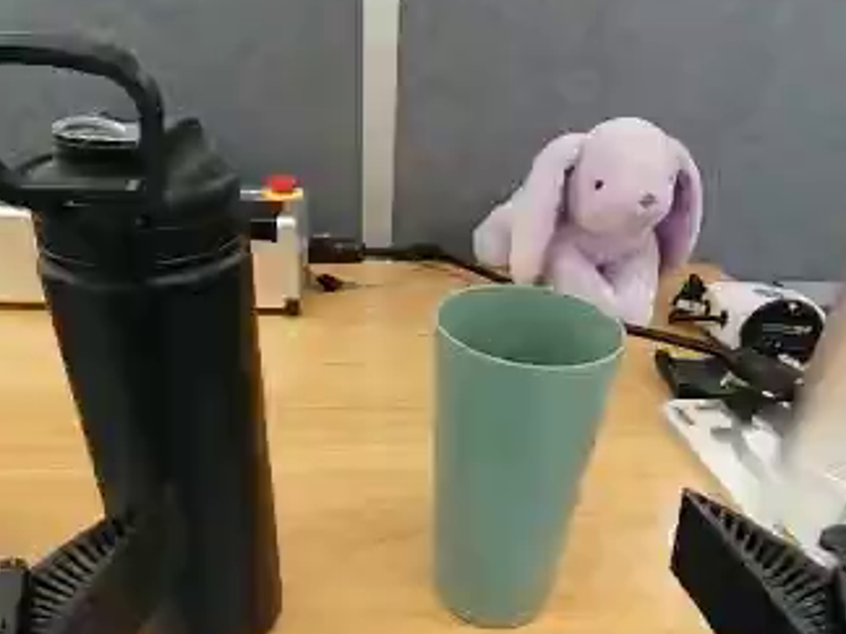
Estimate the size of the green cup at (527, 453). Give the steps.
Physical span ≈ 17.7 cm
Endpoints: (523, 623), (531, 289)
Apparent span = sqrt((531 - 523)^2 + (623 - 289)^2) = 334 px
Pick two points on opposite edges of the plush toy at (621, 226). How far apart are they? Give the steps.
Physical span ≈ 20.1 cm
Endpoints: (530, 169), (680, 263)
Apparent span = sqrt((680 - 530)^2 + (263 - 169)^2) = 177 px
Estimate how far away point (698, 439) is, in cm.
49.7
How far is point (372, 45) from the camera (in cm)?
74.0
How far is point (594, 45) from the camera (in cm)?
76.6
